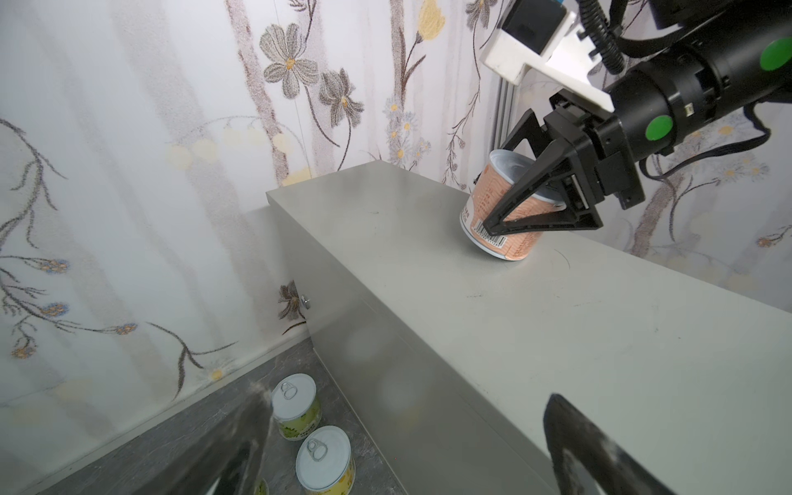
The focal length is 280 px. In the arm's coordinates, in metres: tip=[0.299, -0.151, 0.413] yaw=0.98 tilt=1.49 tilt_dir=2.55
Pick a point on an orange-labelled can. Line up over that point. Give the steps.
Orange-labelled can: pixel (483, 201)
Going straight down, the gripper lands at: (407, 481)
Gap right in the picture ≈ 0.071 m
Gap up in the picture ≈ 0.168 m
Picture right, in the arm's axes = (cos(yaw), sin(yaw)) = (cos(0.98), sin(0.98)) = (0.557, 0.830)
Picture up, in the arm's axes = (-sin(yaw), cos(yaw)) = (-0.830, 0.557)
Move = gap right · picture right + gap up · picture up = 0.071 · (0.557, 0.830) + 0.168 · (-0.830, 0.557) = (-0.100, 0.153) m
New position = tip + move = (0.299, -0.151) + (-0.100, 0.153) = (0.199, 0.002) m
Length of the move = √((-0.100)² + 0.153²) = 0.183 m
Lined up to begin with (within 0.02 m)? 0.183 ≥ 0.02, so no
